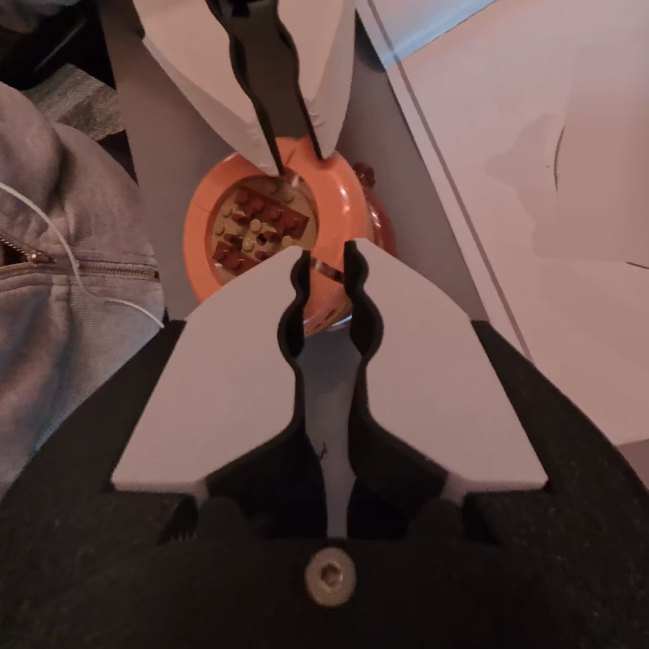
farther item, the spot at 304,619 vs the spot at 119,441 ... spot at 119,441
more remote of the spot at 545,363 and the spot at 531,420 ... spot at 545,363
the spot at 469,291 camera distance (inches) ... 8
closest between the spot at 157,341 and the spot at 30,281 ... spot at 157,341
